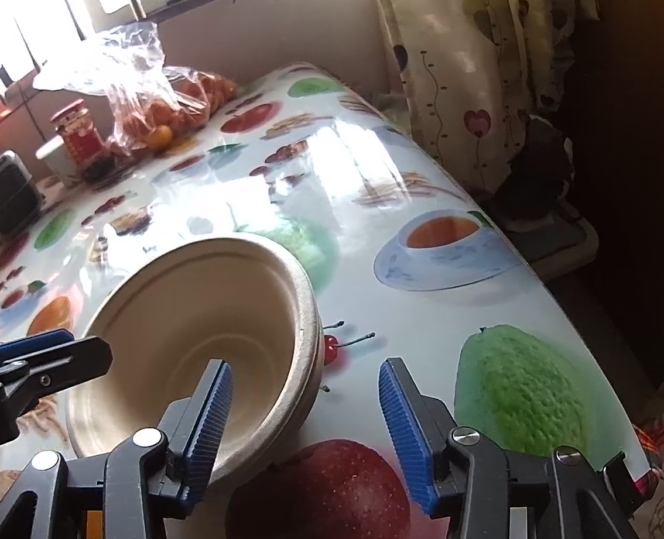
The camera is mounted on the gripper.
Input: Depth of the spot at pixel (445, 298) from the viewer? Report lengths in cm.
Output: approx. 19.2 centimetres
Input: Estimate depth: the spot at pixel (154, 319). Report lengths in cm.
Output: approx. 17.9 centimetres
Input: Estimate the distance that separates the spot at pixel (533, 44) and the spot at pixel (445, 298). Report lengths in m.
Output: approx. 0.776 metres
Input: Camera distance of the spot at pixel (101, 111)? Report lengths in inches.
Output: approx. 24.4 inches
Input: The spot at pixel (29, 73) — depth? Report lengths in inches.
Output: approx. 20.3 inches
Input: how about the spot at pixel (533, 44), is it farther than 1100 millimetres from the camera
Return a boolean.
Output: false
